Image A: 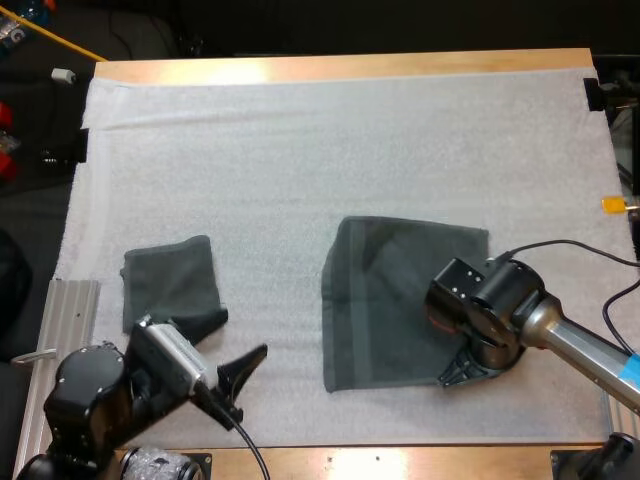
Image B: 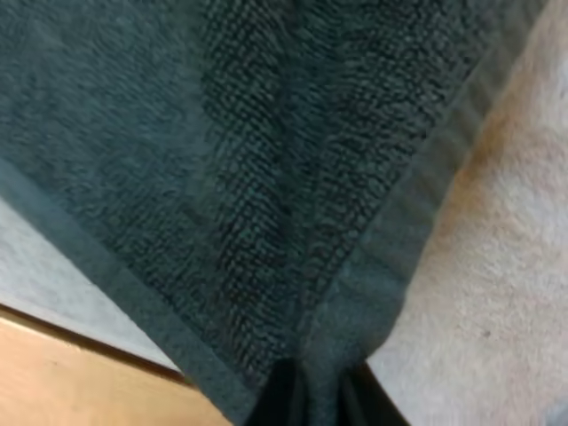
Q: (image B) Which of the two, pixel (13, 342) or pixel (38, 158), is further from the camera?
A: pixel (13, 342)
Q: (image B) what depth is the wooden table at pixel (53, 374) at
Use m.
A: approximately 0.242 m
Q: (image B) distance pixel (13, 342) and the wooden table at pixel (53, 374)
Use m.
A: approximately 0.023 m
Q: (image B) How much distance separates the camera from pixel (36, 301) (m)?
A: approximately 0.222 m
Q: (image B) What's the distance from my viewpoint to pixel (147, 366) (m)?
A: approximately 0.246 m
